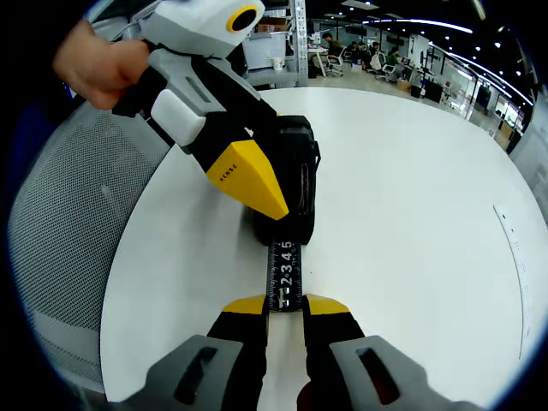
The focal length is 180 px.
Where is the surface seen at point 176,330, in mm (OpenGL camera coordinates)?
(-88, -102, -110)

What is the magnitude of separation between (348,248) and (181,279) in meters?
0.15

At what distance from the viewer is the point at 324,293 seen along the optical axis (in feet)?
0.41

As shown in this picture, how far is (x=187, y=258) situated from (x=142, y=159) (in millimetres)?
225

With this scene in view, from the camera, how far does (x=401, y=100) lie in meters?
0.38

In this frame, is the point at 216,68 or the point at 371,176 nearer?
the point at 216,68

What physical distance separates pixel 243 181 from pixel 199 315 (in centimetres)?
11.4

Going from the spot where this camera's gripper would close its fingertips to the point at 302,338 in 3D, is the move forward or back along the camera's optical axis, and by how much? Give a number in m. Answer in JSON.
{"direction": "back", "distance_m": 0.019}

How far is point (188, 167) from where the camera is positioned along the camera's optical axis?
238 mm

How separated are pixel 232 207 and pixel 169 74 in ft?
0.46

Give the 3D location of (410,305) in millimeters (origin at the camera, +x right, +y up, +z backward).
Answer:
(107, -78, -107)

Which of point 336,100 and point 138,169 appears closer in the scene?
point 138,169

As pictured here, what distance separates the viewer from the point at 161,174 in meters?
0.24

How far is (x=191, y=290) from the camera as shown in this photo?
13.3 centimetres

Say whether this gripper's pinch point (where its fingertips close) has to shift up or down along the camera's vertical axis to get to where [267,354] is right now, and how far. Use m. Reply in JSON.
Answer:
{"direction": "down", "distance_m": 0.042}

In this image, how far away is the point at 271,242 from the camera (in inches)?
5.42

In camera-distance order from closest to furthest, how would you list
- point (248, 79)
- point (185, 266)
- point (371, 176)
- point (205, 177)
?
1. point (185, 266)
2. point (371, 176)
3. point (205, 177)
4. point (248, 79)

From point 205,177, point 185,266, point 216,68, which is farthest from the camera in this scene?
point 205,177

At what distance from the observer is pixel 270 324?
11.5 cm

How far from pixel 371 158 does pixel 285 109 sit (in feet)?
0.68

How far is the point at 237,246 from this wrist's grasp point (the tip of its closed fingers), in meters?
0.06

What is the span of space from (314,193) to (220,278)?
0.333 feet

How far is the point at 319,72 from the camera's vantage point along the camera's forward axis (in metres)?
3.36

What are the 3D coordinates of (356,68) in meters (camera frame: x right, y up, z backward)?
(2.232, 4.175, -3.783)

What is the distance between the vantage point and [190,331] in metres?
0.11

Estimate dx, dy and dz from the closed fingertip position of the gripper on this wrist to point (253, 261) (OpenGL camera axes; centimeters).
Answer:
(-2.7, 1.9, -2.1)

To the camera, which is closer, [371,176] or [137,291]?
[137,291]
